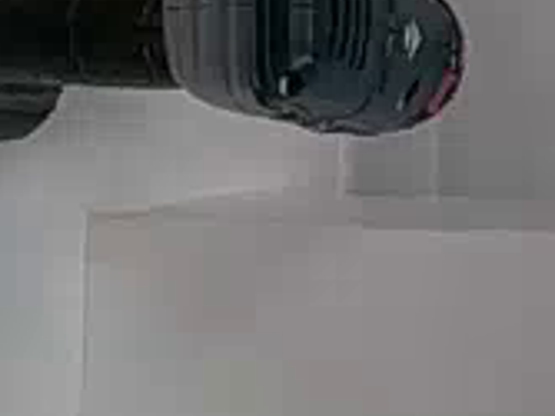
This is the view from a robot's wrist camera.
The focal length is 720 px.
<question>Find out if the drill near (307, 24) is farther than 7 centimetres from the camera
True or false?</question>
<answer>True</answer>
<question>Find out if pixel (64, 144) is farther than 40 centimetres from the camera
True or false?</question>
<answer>False</answer>
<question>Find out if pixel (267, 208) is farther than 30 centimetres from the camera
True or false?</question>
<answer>True</answer>
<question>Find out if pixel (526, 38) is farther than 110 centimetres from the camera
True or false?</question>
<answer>False</answer>
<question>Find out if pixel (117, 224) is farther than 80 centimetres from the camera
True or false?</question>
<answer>False</answer>
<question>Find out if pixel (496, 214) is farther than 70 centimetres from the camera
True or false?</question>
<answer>False</answer>
